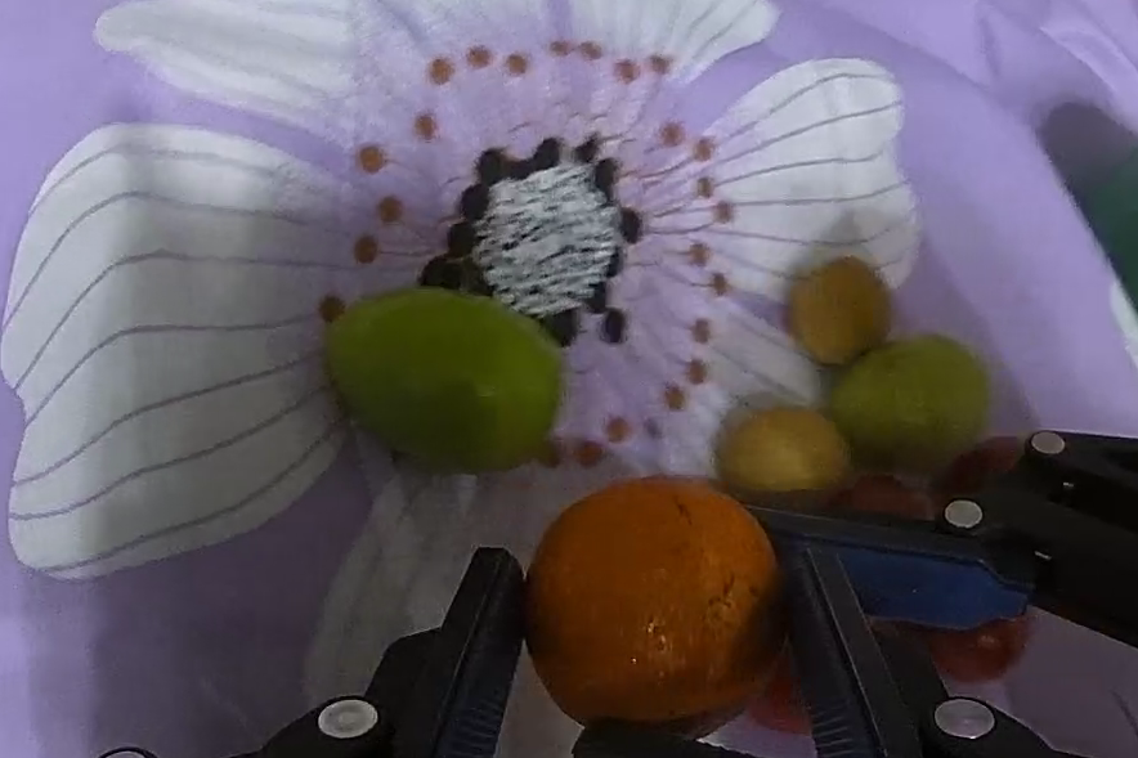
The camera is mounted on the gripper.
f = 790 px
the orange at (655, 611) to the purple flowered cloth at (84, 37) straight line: 6.3 inches
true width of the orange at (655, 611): 1.5 inches
